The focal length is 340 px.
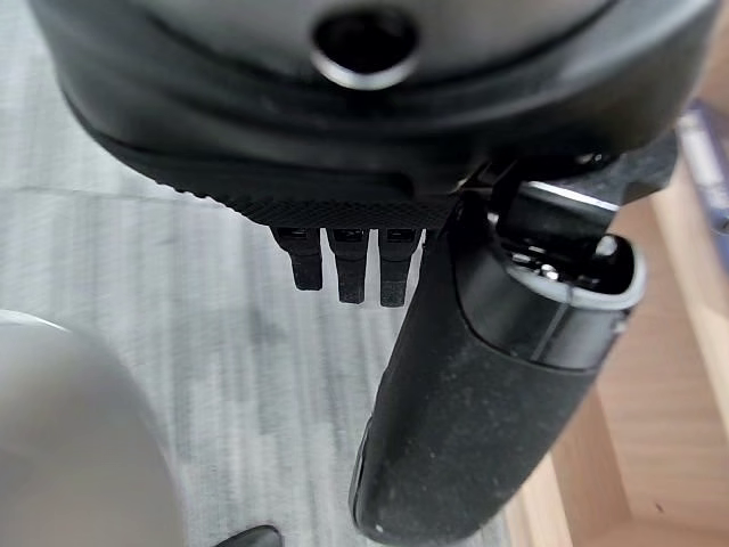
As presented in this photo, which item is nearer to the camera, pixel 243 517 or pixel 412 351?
pixel 412 351

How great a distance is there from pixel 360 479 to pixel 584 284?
6.9 centimetres

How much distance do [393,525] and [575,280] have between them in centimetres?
6.8

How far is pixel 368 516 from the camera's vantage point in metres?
0.083

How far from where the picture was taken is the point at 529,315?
53 mm

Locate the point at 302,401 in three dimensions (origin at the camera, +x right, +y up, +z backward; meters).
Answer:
(-0.137, -0.198, -0.597)

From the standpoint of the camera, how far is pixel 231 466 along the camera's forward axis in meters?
0.533

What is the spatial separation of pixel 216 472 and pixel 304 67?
2.025ft

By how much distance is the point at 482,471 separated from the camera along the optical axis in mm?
69

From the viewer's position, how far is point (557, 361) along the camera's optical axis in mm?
55

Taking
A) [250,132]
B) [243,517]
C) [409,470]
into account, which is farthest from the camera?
[243,517]

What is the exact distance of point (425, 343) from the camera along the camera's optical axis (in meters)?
0.063

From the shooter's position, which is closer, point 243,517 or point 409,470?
point 409,470

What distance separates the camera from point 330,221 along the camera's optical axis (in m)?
0.089

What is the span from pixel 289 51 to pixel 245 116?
0.033ft

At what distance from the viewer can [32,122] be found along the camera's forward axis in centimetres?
52.4

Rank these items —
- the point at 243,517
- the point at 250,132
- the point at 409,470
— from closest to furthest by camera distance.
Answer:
the point at 250,132
the point at 409,470
the point at 243,517

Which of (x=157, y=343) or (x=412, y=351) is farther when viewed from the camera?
(x=157, y=343)

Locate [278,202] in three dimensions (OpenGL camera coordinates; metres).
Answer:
(-0.025, 0.020, -0.083)

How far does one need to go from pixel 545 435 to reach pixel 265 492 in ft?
1.985

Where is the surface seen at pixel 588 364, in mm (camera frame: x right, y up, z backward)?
(34, -12, -56)

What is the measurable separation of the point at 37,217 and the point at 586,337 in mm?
711

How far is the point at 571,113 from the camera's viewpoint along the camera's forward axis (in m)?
0.046
